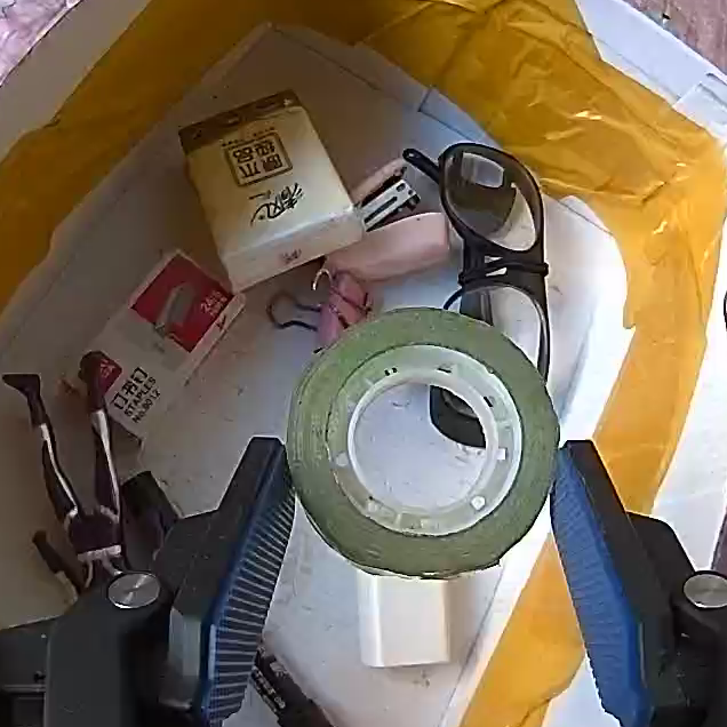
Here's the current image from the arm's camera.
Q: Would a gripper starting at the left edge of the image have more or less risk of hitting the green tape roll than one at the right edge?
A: less
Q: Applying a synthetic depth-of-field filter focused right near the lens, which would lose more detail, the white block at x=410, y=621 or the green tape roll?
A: the white block
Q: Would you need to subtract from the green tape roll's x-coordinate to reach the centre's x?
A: yes
